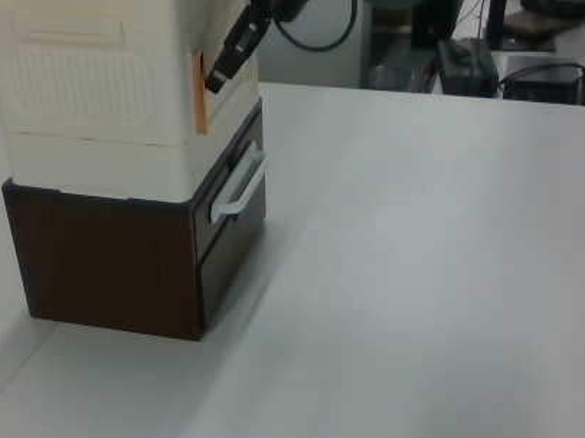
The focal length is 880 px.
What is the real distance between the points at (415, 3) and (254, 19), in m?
0.206
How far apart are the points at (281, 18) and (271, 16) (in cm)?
1.2
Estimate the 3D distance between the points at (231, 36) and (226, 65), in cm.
3.3
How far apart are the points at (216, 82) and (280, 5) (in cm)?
13.3
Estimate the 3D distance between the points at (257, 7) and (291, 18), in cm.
4.3
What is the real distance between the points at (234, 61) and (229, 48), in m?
0.022
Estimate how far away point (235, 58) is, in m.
1.006
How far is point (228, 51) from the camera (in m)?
0.993
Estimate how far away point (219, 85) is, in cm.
107.5
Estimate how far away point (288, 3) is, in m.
0.968
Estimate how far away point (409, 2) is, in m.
0.839
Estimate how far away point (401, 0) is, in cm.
83.8
